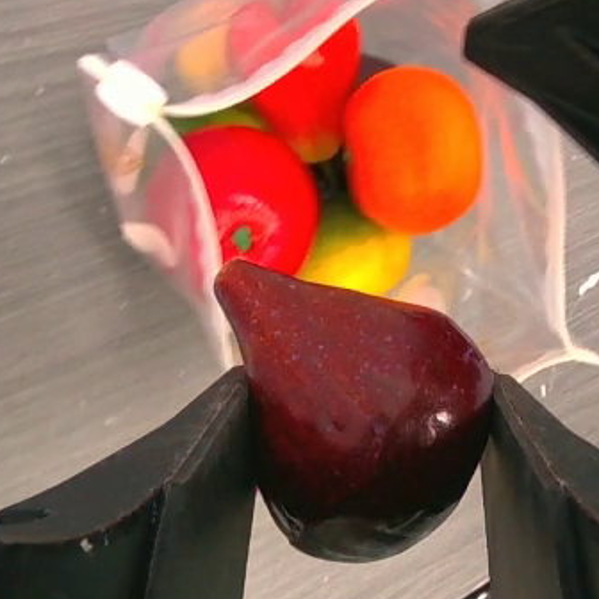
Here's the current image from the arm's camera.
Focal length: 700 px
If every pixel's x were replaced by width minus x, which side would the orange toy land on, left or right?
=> Left
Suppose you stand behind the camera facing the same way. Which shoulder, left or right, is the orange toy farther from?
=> Left
